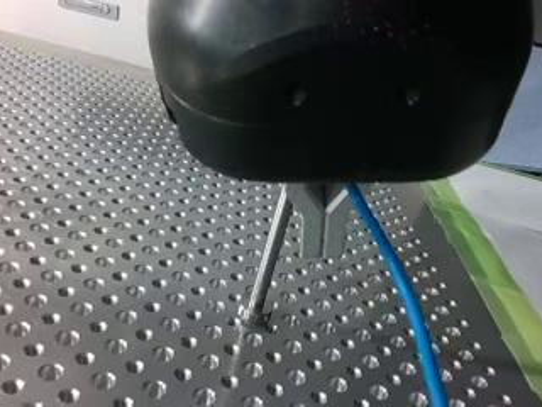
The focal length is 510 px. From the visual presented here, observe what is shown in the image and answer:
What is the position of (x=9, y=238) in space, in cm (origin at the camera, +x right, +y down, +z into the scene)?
(-13.5, 1.8, 27.0)

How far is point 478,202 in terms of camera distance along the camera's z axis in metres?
0.535

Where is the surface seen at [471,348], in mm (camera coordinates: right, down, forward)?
(114, 82, 287)

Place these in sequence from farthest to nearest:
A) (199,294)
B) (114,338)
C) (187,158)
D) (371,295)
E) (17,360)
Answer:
(187,158)
(371,295)
(199,294)
(114,338)
(17,360)

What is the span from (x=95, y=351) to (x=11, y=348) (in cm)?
3.2

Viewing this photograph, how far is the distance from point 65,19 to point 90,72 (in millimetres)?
557

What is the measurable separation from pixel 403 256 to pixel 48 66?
1.371 ft

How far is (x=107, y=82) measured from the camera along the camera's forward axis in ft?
1.840

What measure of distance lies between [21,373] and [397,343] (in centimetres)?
18.3

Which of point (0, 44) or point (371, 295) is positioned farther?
point (0, 44)

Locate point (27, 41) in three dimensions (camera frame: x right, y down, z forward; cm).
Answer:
(-28.6, -19.1, 62.3)

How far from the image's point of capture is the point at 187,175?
397mm

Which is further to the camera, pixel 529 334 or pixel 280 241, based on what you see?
pixel 529 334

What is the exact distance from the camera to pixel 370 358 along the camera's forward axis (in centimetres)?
25.8

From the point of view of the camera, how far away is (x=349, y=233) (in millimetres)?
381

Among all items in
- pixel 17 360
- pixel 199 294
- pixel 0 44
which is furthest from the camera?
pixel 0 44

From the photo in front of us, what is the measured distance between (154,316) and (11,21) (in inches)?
39.60

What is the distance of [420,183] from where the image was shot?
53.0 cm

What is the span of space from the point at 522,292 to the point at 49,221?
32.0 centimetres

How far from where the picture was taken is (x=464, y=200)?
1.726 feet

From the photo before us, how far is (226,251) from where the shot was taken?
1.027 feet

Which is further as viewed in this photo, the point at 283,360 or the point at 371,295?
the point at 371,295

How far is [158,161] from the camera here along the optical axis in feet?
1.335
